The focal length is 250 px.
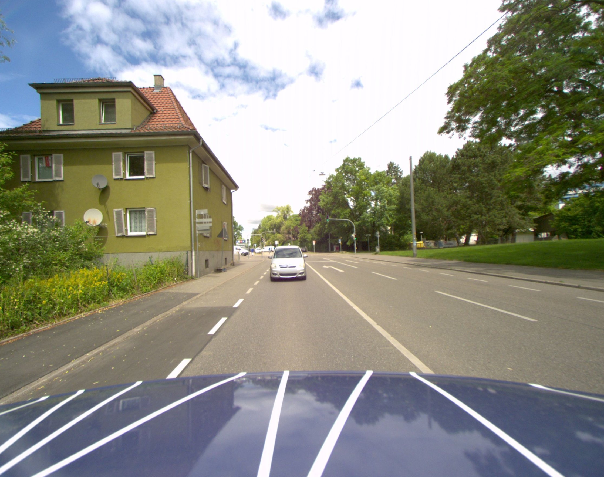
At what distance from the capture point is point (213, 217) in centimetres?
1543

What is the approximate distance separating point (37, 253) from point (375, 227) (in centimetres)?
4774

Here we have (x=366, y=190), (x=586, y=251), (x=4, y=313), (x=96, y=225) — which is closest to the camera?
(x=4, y=313)

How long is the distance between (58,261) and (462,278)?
15.7m

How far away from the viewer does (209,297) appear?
8358 millimetres

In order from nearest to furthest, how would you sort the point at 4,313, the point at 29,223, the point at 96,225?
the point at 4,313 → the point at 29,223 → the point at 96,225

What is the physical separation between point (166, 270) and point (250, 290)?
378cm

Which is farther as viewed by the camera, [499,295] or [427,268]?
[427,268]

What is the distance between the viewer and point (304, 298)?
765 cm

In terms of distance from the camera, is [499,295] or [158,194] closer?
[499,295]

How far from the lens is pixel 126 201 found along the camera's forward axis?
1134cm

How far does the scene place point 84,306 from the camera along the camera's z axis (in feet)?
18.6

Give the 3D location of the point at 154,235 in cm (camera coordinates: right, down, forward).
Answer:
(-710, -13, 1129)

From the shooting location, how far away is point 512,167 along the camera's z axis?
42.8 ft

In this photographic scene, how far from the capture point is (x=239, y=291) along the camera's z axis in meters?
9.24

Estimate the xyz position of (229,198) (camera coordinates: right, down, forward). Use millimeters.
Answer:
(-6010, -3286, 19890)

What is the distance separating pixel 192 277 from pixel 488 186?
1534 inches

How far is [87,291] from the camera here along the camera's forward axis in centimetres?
610

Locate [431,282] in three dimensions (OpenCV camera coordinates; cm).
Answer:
(527, 185, 1048)

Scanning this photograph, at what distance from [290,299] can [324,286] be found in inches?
104

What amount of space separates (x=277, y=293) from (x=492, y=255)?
18.8m

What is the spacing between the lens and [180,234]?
37.5 ft

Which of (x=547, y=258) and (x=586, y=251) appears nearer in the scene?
(x=547, y=258)
